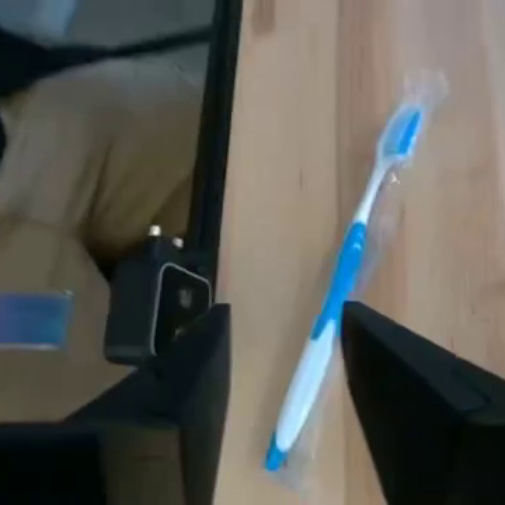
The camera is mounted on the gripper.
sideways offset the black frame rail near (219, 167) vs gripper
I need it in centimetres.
2.9 left

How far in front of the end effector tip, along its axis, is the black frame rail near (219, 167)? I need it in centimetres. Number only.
16.7

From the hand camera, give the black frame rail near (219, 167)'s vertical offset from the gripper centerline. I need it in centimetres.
0.7 up

